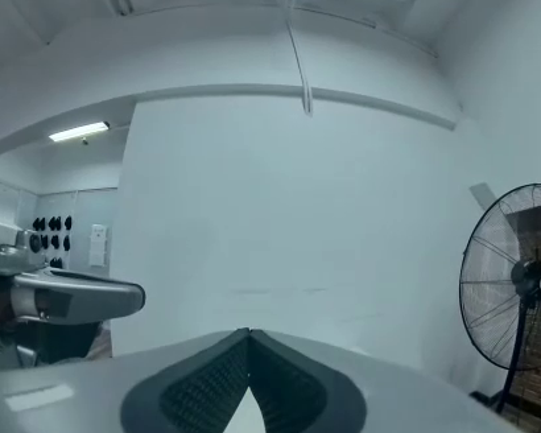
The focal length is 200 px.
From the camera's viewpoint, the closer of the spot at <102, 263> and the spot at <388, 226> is the spot at <388, 226>.
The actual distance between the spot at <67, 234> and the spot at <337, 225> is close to 412.9 centimetres.
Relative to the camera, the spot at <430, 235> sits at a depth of 99.9 centimetres.
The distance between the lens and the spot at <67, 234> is 247.8 centimetres.
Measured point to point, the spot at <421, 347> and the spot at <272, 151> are 134.1 centimetres apart.
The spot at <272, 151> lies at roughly 98.4 centimetres from the camera.
